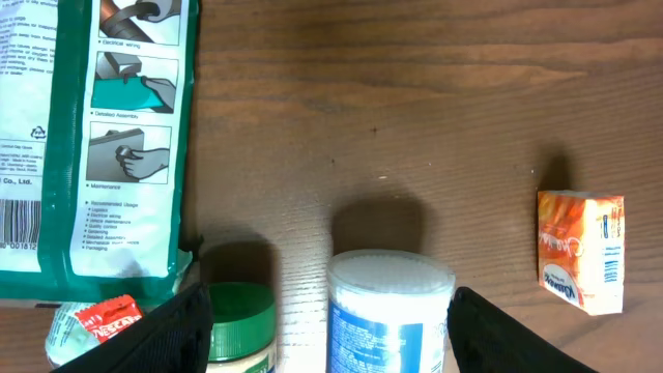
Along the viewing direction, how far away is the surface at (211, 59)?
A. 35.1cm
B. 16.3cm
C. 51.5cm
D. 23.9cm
D
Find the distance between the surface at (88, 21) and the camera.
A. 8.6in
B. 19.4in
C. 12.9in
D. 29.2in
A
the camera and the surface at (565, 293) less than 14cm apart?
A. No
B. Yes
A
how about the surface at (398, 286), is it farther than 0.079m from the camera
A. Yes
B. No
A
